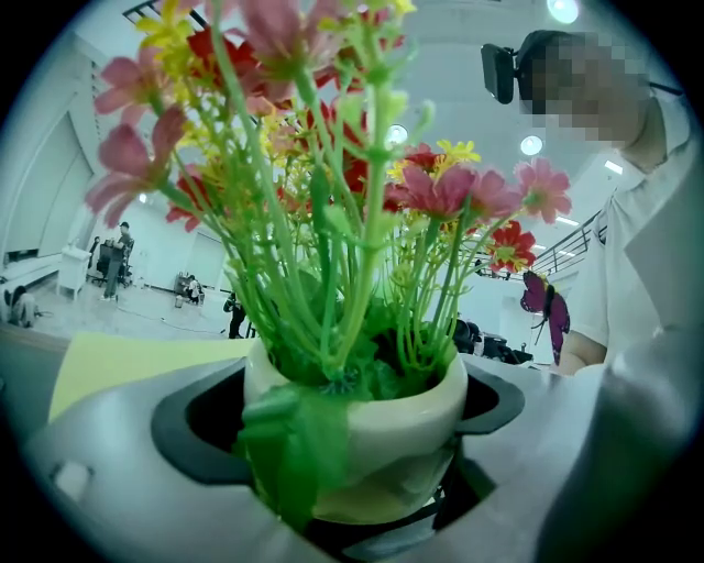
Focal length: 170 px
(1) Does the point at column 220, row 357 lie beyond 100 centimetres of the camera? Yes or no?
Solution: no
